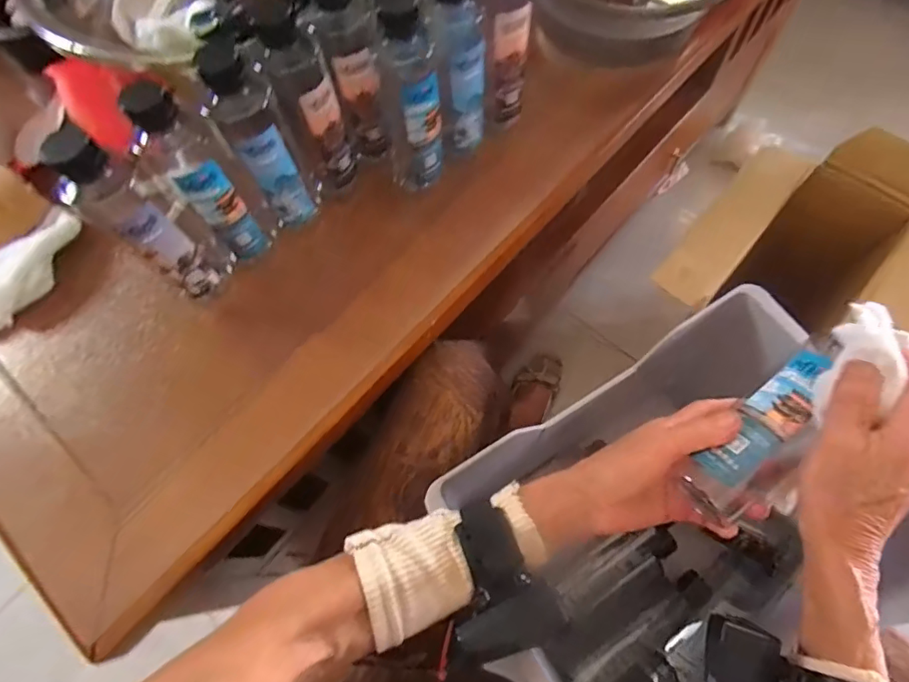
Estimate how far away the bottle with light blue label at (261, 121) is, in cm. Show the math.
Edge pixels: (200, 47), (315, 215)
True size ≈ 17.2 cm
Apparent size = √((315 − 200)² + (215 − 47)²) = 204 px
Focal length ≈ 510 px
Distance = focal length × true size ÷ apparent size = 510 × 17.2 ÷ 204 = 43.0 cm
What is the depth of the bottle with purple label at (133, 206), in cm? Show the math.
Edge pixels: (41, 144), (223, 277)
True size ≈ 18.1 cm
Apparent size = √((223 − 41)² + (277 − 144)²) = 225 px
Distance = focal length × true size ÷ apparent size = 510 × 18.1 ÷ 225 = 41.0 cm
